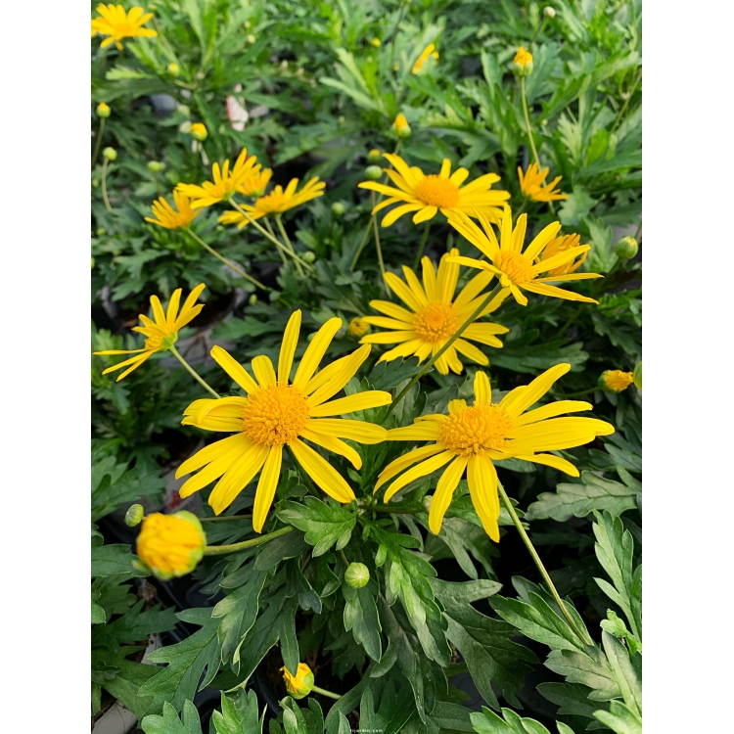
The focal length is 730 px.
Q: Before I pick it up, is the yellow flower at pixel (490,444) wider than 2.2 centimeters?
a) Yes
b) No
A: a) Yes
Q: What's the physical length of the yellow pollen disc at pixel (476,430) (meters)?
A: 0.017 meters
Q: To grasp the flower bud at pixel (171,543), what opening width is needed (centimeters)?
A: 1.4 centimeters
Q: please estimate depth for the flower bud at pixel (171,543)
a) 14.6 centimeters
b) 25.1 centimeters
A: a) 14.6 centimeters
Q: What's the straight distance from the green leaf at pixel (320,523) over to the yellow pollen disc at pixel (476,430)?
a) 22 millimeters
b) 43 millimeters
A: b) 43 millimeters
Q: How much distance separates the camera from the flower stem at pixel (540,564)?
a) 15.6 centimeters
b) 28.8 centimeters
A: a) 15.6 centimeters
